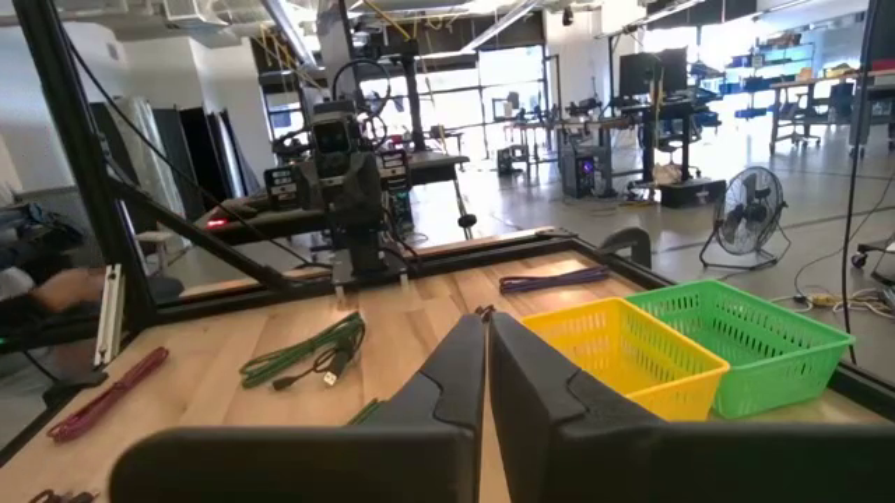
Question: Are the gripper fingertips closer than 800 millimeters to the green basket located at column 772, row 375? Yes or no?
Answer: Yes.

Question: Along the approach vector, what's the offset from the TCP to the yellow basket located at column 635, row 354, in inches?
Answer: 10.8 inches.

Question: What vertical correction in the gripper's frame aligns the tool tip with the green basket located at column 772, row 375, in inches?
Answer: Down 5.9 inches.

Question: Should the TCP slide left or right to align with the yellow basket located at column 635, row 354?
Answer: Right.

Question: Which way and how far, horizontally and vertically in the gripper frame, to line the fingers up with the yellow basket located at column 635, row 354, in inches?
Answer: Right 6.8 inches; down 7.3 inches.

